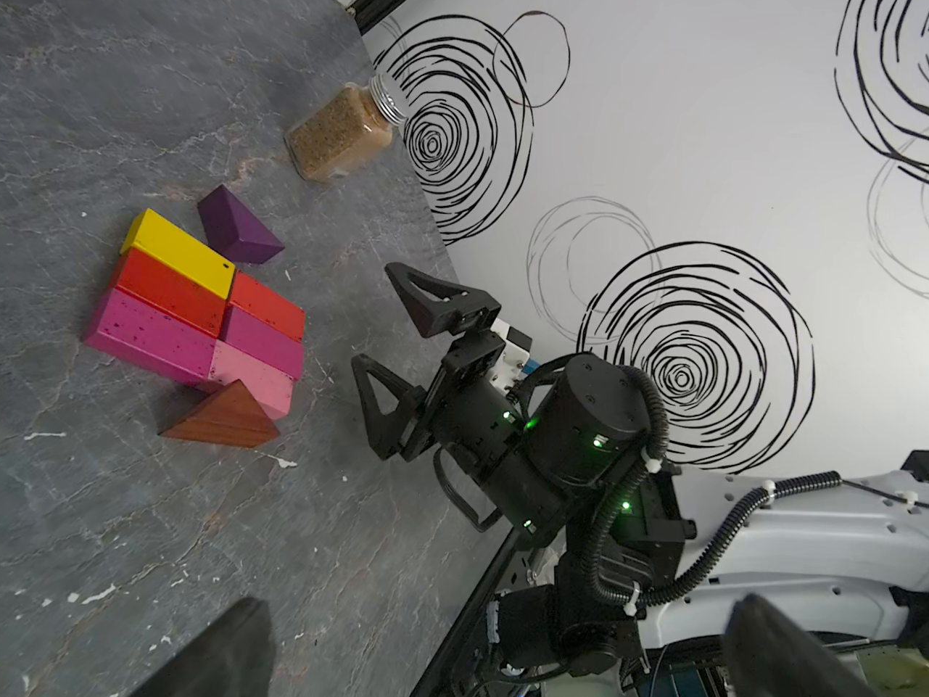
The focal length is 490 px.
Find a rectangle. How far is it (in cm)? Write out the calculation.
Position in the image: (247, 331)
Edges: (224, 320), (302, 364)
Size in pixels = sqrt((302 - 224)**2 + (364 - 320)**2) = 90 px
Actual size ~ 6.0 cm
Distance from the camera = focal length * actual size / size in pixels = 490 * 6.0 / 90 = 32.7 cm
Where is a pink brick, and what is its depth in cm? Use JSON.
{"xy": [135, 333], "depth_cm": 26.5}
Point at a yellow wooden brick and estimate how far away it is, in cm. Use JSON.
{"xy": [155, 234], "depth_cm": 29.7}
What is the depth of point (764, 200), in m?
0.633
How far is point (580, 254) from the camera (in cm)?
71.9
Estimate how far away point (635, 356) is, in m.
0.711
